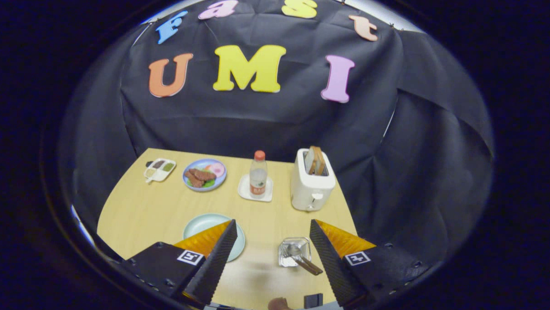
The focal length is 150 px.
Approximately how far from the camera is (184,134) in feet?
2.423

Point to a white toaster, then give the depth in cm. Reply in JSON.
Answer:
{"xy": [312, 182], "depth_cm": 43.1}

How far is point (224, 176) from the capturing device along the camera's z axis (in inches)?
22.88

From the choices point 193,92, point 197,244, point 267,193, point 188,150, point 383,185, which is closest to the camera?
point 197,244

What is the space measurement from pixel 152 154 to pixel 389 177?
1.387 m

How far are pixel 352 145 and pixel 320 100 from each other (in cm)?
36.0

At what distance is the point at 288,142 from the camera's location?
805mm

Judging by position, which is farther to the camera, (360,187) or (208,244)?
(360,187)

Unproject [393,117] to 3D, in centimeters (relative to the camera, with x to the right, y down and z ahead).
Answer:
(69.3, -26.6, 62.5)

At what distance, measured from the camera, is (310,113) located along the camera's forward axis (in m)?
0.713

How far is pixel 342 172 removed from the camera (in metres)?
0.883

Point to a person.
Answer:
[282,307]

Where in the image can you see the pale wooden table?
[140, 212]

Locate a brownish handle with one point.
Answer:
(310,265)

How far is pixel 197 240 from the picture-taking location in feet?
0.283

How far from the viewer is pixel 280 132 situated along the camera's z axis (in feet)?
2.520

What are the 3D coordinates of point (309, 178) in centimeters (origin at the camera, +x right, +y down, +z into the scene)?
(10.7, 8.3, 44.0)

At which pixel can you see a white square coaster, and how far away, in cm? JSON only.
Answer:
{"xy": [245, 190], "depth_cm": 57.1}

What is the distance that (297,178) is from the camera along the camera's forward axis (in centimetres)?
48.5

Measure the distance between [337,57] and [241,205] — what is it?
905 millimetres

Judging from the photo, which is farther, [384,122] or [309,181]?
[384,122]

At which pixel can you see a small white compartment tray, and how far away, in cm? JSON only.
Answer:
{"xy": [160, 170], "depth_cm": 54.7}

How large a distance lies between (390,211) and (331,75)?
0.896 m
